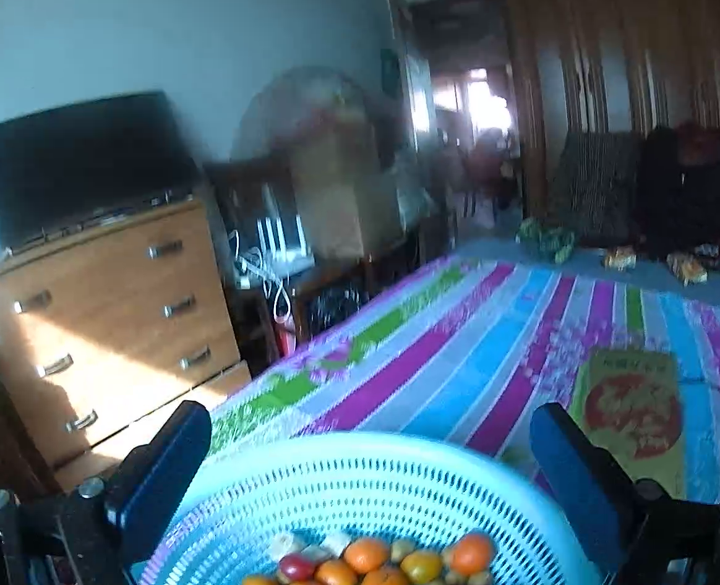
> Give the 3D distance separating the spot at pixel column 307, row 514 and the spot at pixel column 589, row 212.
approximately 1.9 m
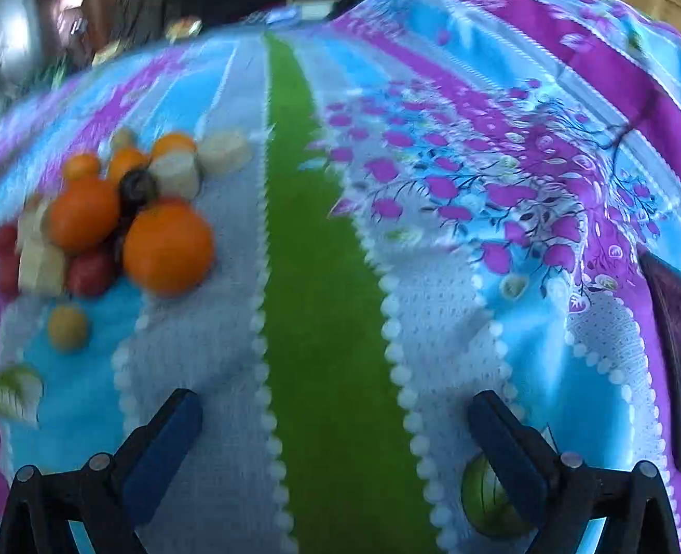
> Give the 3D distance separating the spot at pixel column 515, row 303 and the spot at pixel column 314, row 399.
approximately 0.1 m
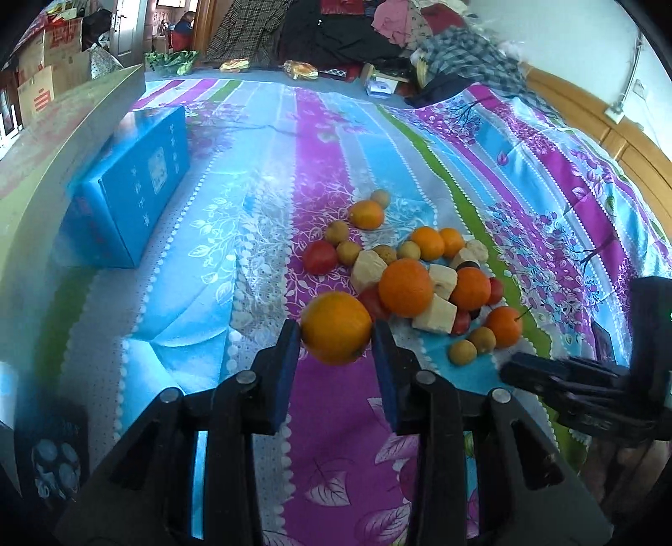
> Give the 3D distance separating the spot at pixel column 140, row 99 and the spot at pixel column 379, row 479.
approximately 0.8 m
